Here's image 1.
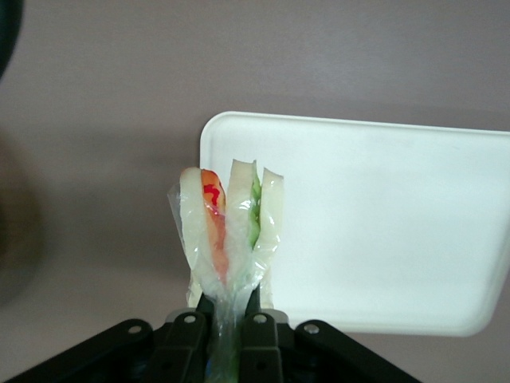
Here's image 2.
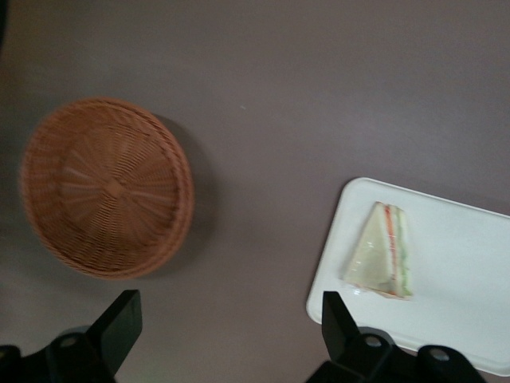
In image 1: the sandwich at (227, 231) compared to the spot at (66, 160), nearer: sandwich at (227, 231)
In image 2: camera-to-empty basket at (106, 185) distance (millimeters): 531
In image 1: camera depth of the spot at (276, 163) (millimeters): 346
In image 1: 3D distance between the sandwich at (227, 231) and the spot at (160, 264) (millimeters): 261
